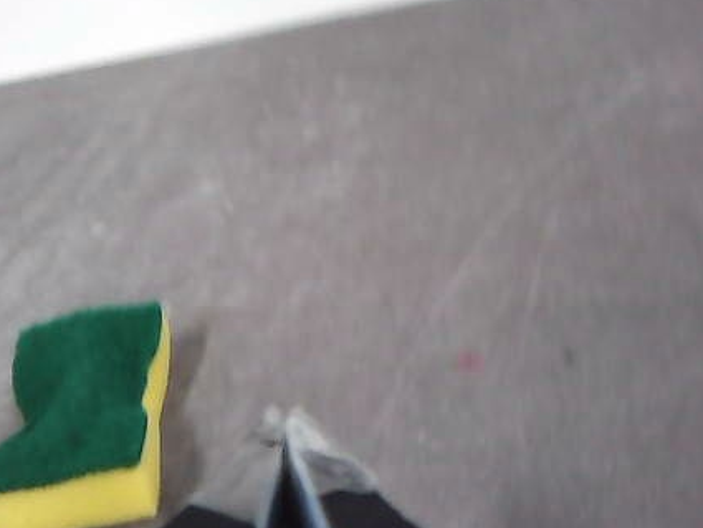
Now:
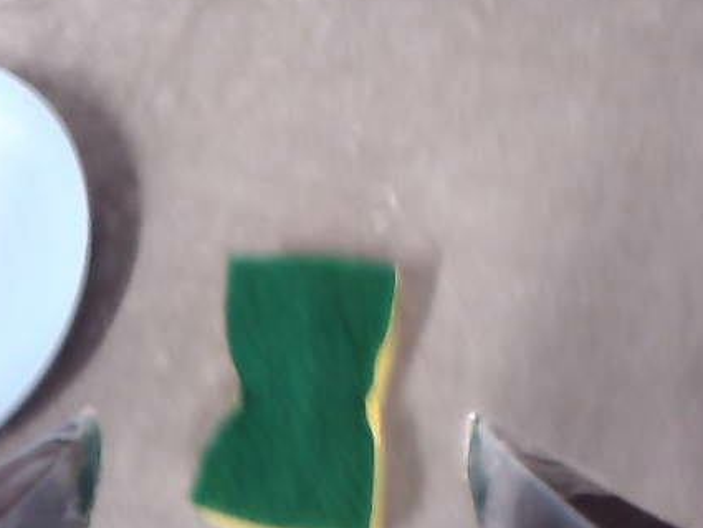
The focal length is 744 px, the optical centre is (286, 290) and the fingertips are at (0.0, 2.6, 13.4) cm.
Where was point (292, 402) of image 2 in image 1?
[68, 394]
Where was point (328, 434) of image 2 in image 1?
[101, 405]
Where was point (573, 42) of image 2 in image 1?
[288, 211]
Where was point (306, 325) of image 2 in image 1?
[84, 348]
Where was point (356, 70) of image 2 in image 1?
[137, 254]
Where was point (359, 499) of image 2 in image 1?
[129, 436]
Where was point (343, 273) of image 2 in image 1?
[117, 315]
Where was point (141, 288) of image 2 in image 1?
out of view
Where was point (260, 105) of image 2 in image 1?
[59, 287]
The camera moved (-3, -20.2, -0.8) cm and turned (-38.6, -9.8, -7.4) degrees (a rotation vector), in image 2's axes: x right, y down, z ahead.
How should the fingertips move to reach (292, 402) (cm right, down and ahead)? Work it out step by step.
In image 1: (68, 394)
Lens distortion: small
Without the rotation = (68, 394) rotated by (38.6, 9.8, 7.4) degrees = (205, -171)
Parallax in y = -171 − 402 = -573 px
Pixels from centre = -171 − 290 = -461 px
Depth = (focal length × move down − pixels from centre × move ahead) ÷ parallax = (744 × (-20.2) − (-461) × (-0.8)) ÷ (-573) = (-15028.8 − 368.8) ÷ (-573) = -15397.6 ÷ (-573) = 26.9 cm
Right of the camera = (x − centre x) × depth ÷ focal length = (292 − 286) × 26.9 ÷ 744 = 0.2 cm
Down from the camera = (y − centre y) × depth ÷ focal length = (402 − 290) × 26.9 ÷ 744 = 4.0 cm
From the fingertips = (right, down, depth) − fingertips = (0.2, 4.0, 26.9) − (0.0, 2.6, 13.4) = (0.2, 1.4, 13.5) cm
Would the fingertips close on that exact spot? no
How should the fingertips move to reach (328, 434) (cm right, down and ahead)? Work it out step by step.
In image 1: (101, 405)
Lens distortion: small
Without the rotation = (101, 405) rotated by (38.6, 9.8, 7.4) degrees = (241, -153)
Parallax in y = -153 − 434 = -587 px
Pixels from centre = -153 − 290 = -443 px
Depth = (focal length × move down − pixels from centre × move ahead) ÷ parallax = (744 × (-20.2) − (-443) × (-0.8)) ÷ (-587) = (-15028.8 − 354.4) ÷ (-587) = -15383.2 ÷ (-587) = 26.2 cm
Right of the camera = (x − centre x) × depth ÷ focal length = (328 − 286) × 26.2 ÷ 744 = 1.5 cm
Down from the camera = (y − centre y) × depth ÷ focal length = (434 − 290) × 26.2 ÷ 744 = 5.1 cm
From the fingertips = (right, down, depth) − fingertips = (1.5, 5.1, 26.2) − (0.0, 2.6, 13.4) = (1.5, 2.5, 12.8) cm
Would the fingertips close on that exact spot? no
